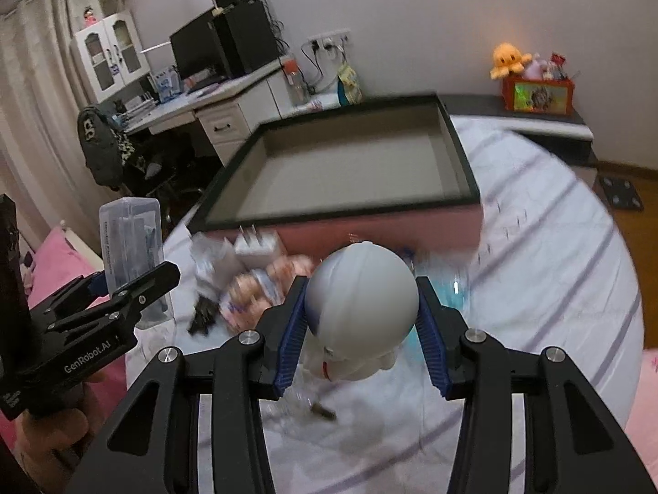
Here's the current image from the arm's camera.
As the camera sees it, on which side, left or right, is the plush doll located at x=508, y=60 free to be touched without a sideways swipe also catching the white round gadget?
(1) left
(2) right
(2) right
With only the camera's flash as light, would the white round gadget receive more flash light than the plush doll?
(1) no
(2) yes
(2) yes
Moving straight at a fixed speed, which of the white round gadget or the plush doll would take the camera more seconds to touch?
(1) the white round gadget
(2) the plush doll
(2) the plush doll
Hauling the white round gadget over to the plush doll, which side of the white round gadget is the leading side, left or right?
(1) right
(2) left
(1) right
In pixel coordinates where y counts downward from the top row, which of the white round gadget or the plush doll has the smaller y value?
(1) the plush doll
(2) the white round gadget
(1) the plush doll
